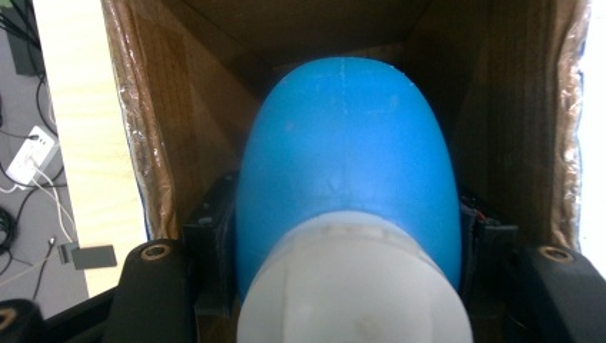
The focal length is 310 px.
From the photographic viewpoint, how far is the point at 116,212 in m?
0.286

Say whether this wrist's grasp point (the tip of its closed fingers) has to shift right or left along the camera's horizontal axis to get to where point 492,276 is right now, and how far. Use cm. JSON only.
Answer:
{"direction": "right", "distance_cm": 3.4}

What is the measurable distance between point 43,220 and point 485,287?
1.368 metres

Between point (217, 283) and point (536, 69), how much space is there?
86mm

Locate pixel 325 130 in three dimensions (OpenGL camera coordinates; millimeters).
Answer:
(5, 9, -70)

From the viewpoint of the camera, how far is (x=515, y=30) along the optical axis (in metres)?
0.075

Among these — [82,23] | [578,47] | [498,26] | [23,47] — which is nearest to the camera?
[578,47]

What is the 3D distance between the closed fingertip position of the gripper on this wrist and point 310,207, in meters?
0.046

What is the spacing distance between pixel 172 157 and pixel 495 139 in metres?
0.091

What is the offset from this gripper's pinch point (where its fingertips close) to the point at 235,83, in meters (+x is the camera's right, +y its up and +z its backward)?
(-0.038, 0.044, -0.015)

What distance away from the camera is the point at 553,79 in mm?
63

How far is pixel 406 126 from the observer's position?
72 mm

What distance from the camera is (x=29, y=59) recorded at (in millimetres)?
960

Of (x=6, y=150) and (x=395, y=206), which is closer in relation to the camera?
(x=395, y=206)

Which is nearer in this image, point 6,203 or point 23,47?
point 23,47

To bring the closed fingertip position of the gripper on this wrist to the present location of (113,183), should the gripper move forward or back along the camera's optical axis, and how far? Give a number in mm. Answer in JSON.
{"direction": "forward", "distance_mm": 168}

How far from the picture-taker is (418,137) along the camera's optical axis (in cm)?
7.2

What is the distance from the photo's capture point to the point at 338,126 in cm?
7.0

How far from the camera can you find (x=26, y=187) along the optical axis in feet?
3.445

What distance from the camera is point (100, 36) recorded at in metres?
0.263

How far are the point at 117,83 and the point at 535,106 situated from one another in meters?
0.096

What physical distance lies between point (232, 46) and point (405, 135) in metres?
0.088

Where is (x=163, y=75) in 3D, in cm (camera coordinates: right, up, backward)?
(-3.8, 2.7, -8.5)

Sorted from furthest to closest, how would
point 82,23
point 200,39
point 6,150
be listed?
1. point 6,150
2. point 82,23
3. point 200,39

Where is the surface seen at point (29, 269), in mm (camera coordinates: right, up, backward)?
(-978, -348, -1099)

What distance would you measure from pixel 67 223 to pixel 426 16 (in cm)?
127.1

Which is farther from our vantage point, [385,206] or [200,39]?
[200,39]
